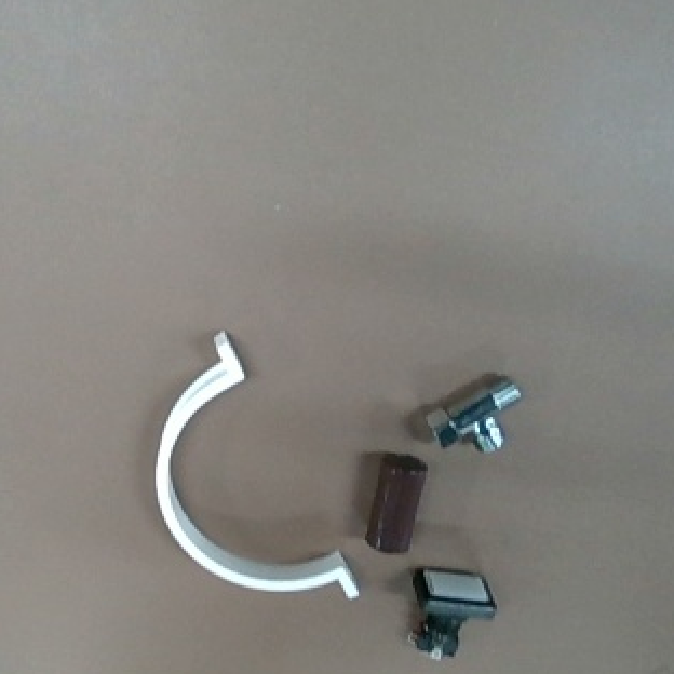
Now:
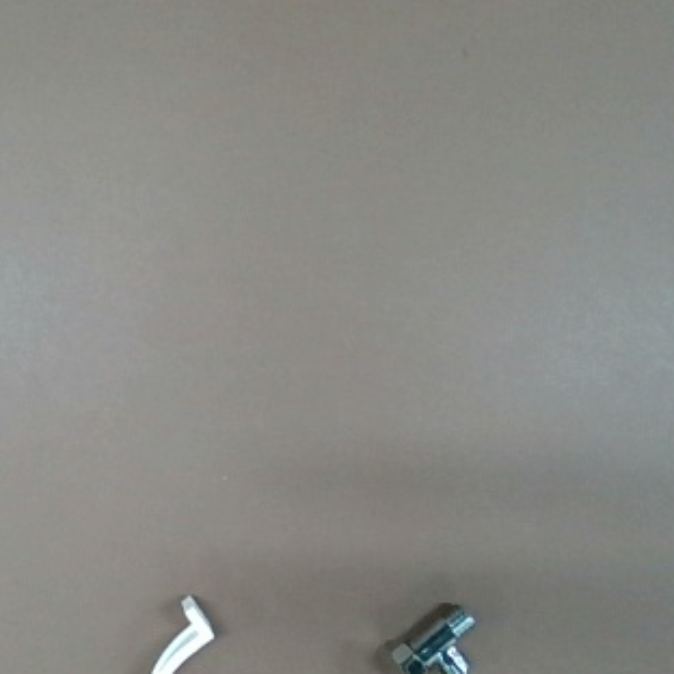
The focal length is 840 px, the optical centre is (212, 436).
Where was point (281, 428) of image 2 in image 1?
[349, 156]
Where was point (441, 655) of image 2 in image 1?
[478, 426]
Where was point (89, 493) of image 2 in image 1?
[126, 206]
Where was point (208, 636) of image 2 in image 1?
[238, 376]
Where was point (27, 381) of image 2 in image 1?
[65, 64]
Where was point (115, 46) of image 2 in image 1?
out of view
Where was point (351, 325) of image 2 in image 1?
[449, 39]
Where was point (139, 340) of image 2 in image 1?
[200, 28]
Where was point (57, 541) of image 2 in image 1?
[86, 255]
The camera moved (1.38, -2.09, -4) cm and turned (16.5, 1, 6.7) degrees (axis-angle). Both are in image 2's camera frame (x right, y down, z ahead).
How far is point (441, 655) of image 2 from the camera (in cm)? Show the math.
Same point in image 1: (478, 426)
Lens distortion: small
With the camera's turn undone = (478, 426) rotated by (-16.5, -1, -6.7) degrees = (482, 641)
Parallax in x = 482 − 441 = 41 px
Pixels from centre = 482 − 212 = 270 px
Depth = (focal length × move right − pixels from centre × move ahead) ÷ parallax = (840 × 1.38 − 270 × (-4)) ÷ 41 = (1159.2 − (-1080)) ÷ 41 = 2239.2 ÷ 41 = 54.6 cm
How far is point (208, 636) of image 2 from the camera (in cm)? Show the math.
Same point in image 1: (238, 376)
Lens distortion: small
With the camera's turn undone = (238, 376) rotated by (-16.5, -1, -6.7) degrees = (231, 618)
Parallax in x = 231 − 208 = 23 px
Pixels from centre = 231 − 212 = 19 px
Depth = (focal length × move right − pixels from centre × move ahead) ÷ parallax = (840 × 1.38 − 19 × (-4)) ÷ 23 = (1159.2 − (-76)) ÷ 23 = 1235.2 ÷ 23 = 53.7 cm
